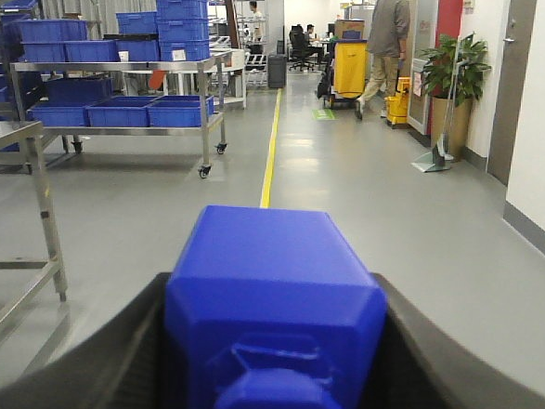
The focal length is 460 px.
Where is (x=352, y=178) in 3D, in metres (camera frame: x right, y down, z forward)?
(0.608, -0.194, 3.486)

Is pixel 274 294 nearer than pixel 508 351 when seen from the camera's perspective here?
Yes

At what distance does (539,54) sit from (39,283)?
8.240ft

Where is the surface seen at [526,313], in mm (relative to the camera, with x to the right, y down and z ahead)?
(1015, 435, 1863)

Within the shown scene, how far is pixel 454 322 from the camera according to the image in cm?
181.9

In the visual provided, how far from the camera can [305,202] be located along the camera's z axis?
10.002 ft

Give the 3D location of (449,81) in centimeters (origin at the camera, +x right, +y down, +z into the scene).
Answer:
(138.7, -96.4, 359.2)

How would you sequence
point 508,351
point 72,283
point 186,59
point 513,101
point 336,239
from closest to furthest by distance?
point 336,239 < point 508,351 < point 72,283 < point 513,101 < point 186,59

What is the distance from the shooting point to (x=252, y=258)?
0.103m

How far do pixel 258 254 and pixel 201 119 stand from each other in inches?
136.82

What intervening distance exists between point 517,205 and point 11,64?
138.53 inches

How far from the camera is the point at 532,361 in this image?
5.284ft

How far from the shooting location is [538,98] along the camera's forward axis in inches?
91.47

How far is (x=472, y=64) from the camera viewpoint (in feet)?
11.404

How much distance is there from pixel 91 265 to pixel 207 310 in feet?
7.812

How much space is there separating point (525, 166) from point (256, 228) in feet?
8.930

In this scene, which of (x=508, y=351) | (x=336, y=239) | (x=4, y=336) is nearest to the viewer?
(x=336, y=239)

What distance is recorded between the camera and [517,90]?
3.056 metres

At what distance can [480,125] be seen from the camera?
11.738 ft

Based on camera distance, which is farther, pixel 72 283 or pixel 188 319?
pixel 72 283

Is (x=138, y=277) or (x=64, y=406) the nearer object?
(x=64, y=406)

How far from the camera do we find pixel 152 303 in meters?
0.098

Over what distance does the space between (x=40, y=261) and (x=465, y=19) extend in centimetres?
366.5
